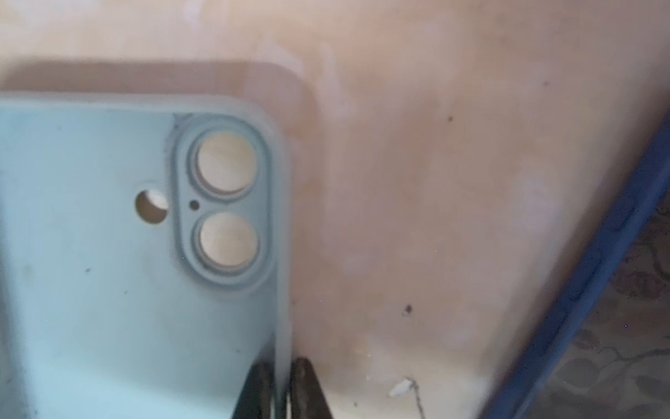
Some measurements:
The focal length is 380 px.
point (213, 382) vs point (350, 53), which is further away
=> point (213, 382)
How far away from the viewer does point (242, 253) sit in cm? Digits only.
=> 8.8
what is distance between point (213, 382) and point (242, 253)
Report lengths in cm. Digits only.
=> 3.4
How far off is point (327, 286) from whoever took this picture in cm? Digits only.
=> 9.4
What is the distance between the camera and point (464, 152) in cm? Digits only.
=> 8.7
